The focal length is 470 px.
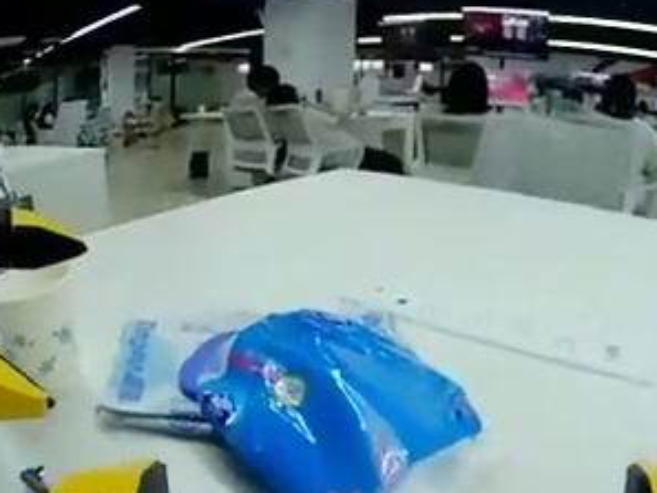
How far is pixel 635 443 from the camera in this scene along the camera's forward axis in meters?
0.231

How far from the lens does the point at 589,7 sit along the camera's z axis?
175.13 inches

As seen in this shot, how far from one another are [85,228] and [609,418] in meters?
2.134

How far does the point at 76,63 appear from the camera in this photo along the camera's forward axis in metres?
5.073

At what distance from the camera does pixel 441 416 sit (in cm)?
19.6

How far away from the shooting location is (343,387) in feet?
0.684

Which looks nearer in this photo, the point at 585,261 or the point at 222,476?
the point at 222,476

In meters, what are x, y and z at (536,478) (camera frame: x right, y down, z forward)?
(0.113, 0.130, 0.220)

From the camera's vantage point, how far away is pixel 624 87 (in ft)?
7.243

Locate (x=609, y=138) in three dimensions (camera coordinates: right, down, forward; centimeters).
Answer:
(84.4, -34.3, 122.1)

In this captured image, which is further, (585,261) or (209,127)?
(209,127)

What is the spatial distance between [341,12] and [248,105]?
101.02 inches

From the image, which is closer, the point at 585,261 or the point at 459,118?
the point at 585,261

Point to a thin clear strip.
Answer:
(505, 341)

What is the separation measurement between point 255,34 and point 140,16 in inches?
60.52

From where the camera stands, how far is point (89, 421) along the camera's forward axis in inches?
10.77

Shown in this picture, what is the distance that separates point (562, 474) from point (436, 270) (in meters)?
0.315

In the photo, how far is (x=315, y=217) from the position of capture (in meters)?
0.737

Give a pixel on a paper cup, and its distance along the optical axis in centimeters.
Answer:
(32,321), 26.8 centimeters

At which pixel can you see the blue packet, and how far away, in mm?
[328, 401], 210 mm
